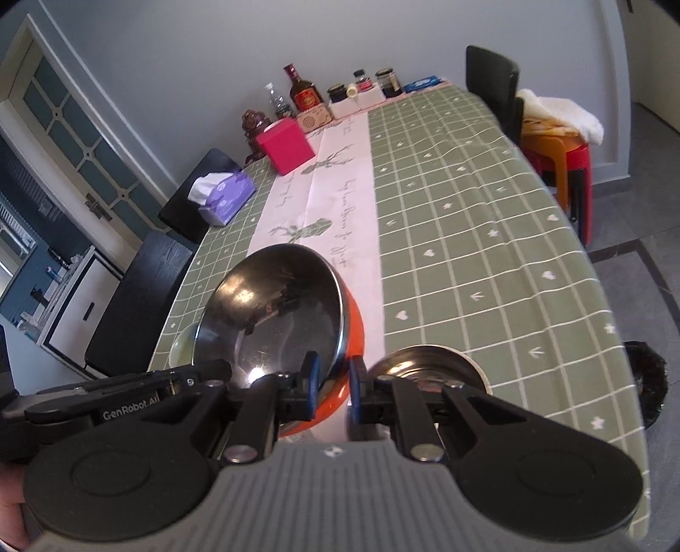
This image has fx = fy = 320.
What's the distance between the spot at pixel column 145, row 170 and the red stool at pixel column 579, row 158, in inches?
roughly 70.8 inches

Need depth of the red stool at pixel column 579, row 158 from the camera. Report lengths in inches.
That's 29.1 inches.

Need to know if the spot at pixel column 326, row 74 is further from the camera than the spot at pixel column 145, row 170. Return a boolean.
False

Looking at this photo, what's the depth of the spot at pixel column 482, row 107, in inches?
It's about 25.9 inches away.

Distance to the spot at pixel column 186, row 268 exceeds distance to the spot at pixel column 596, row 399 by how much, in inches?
About 22.7 inches further away.

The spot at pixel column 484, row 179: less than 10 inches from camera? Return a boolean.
False

